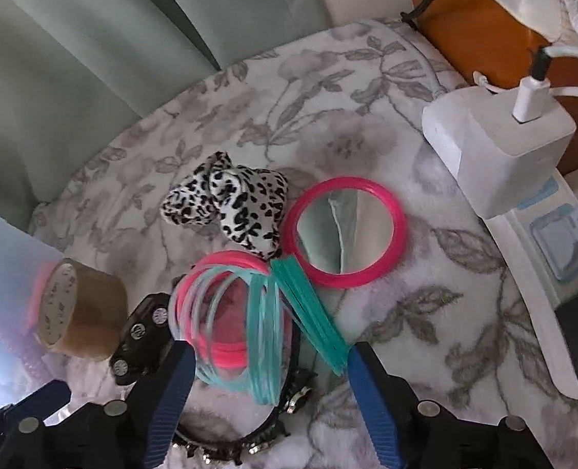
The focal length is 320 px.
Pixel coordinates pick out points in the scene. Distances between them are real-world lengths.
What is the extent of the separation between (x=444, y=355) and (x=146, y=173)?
0.32 meters

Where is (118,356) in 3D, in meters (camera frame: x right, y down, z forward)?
(-0.107, 0.075, 0.166)

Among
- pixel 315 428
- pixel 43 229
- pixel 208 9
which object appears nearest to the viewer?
pixel 315 428

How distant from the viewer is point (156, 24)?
8.96 inches

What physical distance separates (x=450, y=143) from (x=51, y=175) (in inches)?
19.79

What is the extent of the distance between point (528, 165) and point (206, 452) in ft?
0.72

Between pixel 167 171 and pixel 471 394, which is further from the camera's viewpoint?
pixel 167 171

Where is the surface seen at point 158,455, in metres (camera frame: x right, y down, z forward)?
(-0.034, 0.059, 0.063)

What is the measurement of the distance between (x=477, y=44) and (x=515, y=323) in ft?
0.55

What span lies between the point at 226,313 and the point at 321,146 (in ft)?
0.44

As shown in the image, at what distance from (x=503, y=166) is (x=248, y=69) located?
0.29 metres

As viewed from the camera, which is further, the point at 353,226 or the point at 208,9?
the point at 208,9

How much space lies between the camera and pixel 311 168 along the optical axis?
0.22 m

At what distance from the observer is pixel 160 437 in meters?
0.07

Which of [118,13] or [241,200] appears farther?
[118,13]

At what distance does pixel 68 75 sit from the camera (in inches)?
9.77

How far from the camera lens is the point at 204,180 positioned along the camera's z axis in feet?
0.56

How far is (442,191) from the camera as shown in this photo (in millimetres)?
169

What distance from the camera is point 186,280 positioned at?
0.569 feet

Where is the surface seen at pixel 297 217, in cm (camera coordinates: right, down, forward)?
(0.5, -1.1, 19.4)

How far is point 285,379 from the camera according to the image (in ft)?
0.50

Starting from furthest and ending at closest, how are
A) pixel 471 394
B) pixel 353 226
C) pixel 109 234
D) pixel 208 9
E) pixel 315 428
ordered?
1. pixel 109 234
2. pixel 208 9
3. pixel 353 226
4. pixel 315 428
5. pixel 471 394

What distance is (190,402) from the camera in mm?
179
